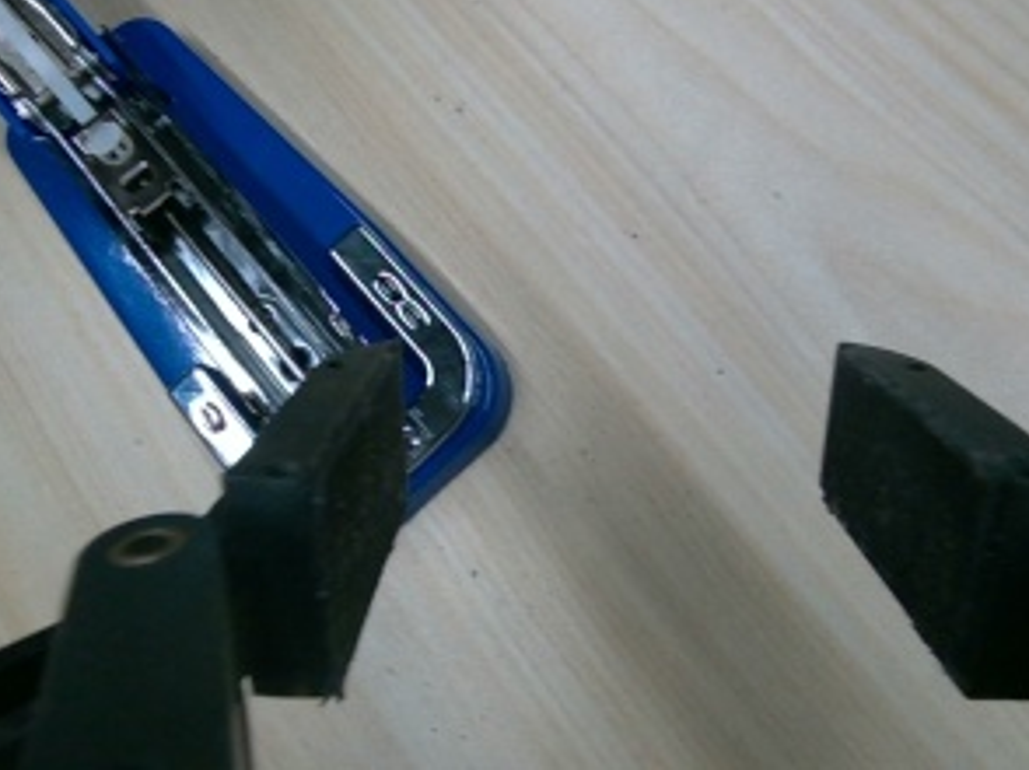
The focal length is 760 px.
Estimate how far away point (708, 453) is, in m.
0.156
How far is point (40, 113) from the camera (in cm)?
15.4
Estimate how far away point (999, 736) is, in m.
0.140
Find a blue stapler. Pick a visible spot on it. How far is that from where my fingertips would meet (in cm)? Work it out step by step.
Where the fingertips would meet: at (612, 393), depth ≈ 11.2 cm
Blue stapler: at (246, 267), depth ≈ 15.1 cm
Forward = object depth − fingertip depth = 15.1 − 11.2 = 3.9 cm
Right of the fingertips ≈ -6.9 cm
Down from the fingertips ≈ -2.3 cm
Total distance = √(forward² + right² + down²) = √(3.9² + (-6.9)² + (-2.3)²) = 8.3 cm
